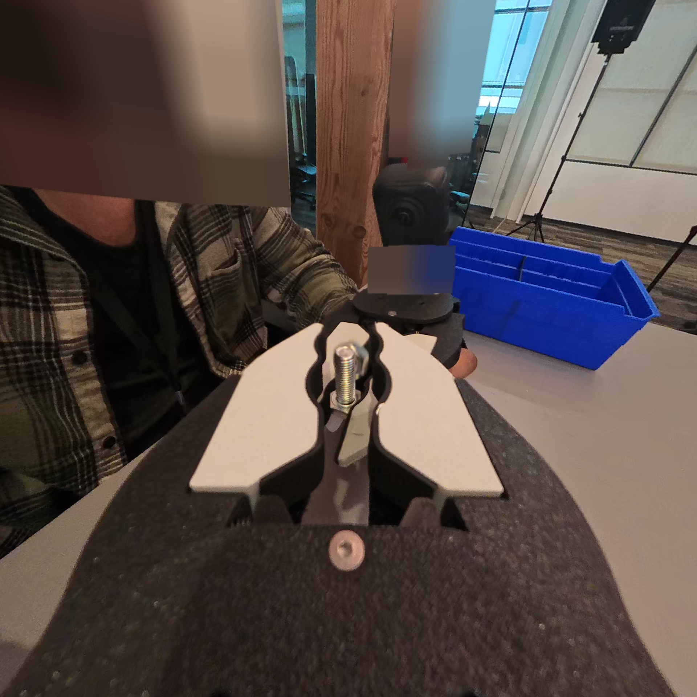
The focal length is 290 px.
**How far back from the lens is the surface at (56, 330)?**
approx. 9.7 inches

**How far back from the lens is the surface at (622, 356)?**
approx. 17.7 inches

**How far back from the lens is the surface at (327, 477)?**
approx. 10.6 inches

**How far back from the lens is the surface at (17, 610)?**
approx. 7.4 inches

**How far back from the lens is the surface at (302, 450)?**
approx. 2.8 inches

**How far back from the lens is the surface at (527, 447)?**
approx. 2.8 inches

